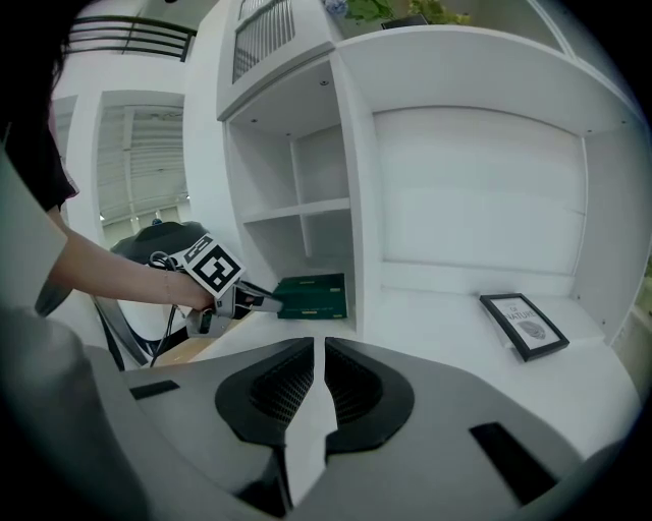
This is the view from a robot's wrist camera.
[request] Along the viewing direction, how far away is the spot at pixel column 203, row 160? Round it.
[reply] 75 centimetres
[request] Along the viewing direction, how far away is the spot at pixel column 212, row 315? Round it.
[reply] 17 centimetres
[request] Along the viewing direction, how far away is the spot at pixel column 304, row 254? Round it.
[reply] 55 centimetres
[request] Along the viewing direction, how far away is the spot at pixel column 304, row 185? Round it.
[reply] 49 centimetres
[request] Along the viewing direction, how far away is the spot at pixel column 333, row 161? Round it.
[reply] 42 centimetres
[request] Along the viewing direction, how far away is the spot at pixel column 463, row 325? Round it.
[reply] 25 centimetres
